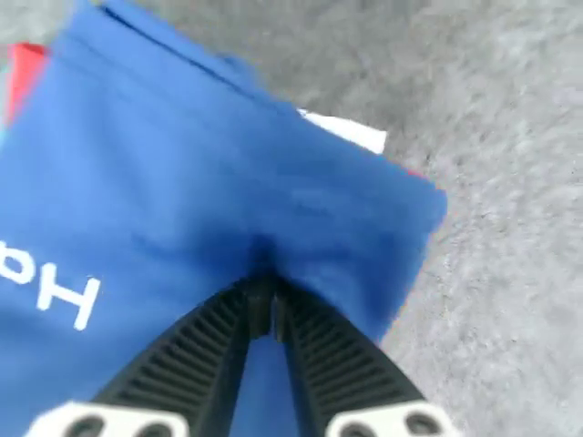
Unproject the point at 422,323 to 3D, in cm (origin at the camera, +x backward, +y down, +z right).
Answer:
(-20.3, 5.2, 6.0)

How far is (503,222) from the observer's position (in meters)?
0.20

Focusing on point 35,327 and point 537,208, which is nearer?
point 35,327

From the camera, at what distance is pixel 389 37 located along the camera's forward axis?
18.7 cm

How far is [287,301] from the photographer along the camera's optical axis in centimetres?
12.1

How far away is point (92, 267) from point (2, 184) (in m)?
0.04

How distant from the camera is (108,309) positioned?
15.0cm

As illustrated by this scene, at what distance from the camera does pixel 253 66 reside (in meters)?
0.18

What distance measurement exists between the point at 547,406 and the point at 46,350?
23.7 cm

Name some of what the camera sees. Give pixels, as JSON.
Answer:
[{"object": "blue shirt", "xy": [182, 200]}]

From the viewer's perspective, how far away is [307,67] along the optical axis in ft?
0.61

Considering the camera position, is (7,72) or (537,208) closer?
(7,72)

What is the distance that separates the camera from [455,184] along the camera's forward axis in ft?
0.65

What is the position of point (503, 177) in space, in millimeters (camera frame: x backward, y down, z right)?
(-199, -20, 98)

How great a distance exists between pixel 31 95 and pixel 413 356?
0.20 meters

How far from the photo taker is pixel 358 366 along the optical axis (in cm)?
9.2

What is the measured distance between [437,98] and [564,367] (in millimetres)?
154

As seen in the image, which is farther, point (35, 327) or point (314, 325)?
point (35, 327)
